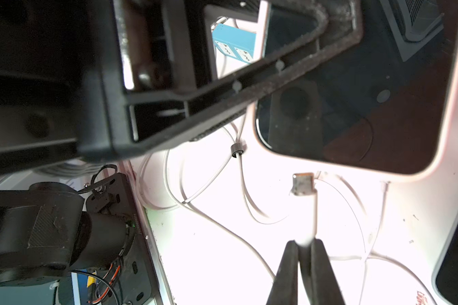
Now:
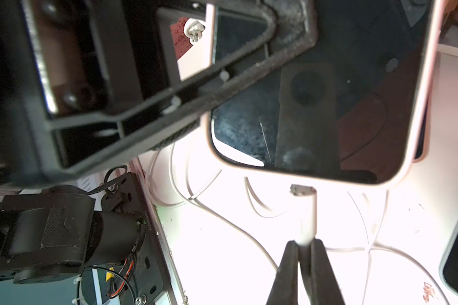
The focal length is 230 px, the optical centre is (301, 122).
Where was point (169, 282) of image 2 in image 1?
[158, 289]
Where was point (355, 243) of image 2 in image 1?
[352, 252]
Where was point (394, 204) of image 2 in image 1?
[389, 216]
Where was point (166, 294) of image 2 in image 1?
[153, 302]
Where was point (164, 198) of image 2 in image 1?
[156, 201]
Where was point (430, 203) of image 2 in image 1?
[423, 215]
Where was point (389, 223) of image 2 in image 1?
[385, 233]
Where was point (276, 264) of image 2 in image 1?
[272, 268]
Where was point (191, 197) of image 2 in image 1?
[185, 201]
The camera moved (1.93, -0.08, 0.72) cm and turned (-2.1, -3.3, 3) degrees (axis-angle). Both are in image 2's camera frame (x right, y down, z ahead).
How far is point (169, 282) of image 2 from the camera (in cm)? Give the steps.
In image 1: (158, 289)
Lens distortion: small, but non-square pixels can throw off triangulation
Depth ≈ 30.8 cm
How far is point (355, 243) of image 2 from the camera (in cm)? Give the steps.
In image 1: (352, 252)
Lens distortion: small, but non-square pixels can throw off triangulation
Depth ≈ 25.4 cm
